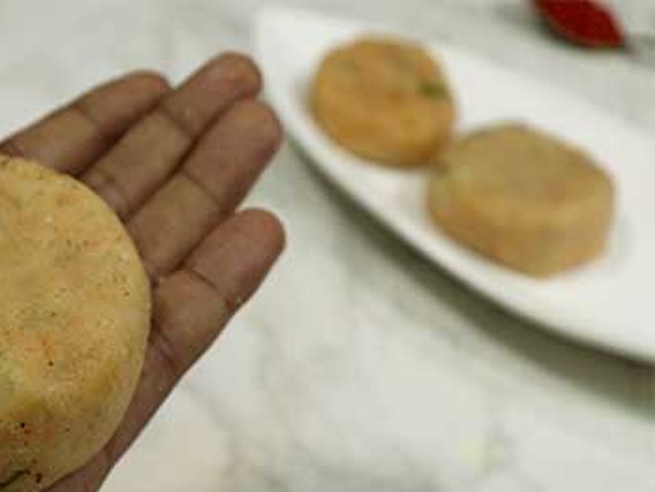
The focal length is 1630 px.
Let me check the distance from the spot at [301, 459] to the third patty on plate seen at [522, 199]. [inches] approx 4.4in
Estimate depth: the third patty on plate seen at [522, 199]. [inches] Around 19.9in.
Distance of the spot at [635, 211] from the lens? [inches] That's 21.2in.
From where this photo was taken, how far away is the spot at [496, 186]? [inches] Roughly 20.1in.
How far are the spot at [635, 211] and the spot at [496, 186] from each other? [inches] Straight line: 2.3in.
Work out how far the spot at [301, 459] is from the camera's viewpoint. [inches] I'd say 18.4in.
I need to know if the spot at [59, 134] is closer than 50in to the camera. yes
